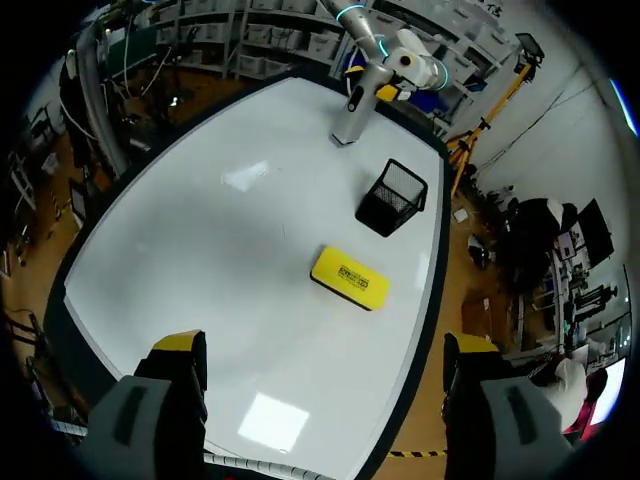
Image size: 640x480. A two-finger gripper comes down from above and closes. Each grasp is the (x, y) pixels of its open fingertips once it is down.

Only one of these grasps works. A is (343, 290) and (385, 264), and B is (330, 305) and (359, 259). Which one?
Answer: B

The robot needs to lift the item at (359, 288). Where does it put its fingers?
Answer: [[331, 307], [362, 260]]

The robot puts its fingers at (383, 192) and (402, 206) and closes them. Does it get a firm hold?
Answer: No

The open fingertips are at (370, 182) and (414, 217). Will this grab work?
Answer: Yes

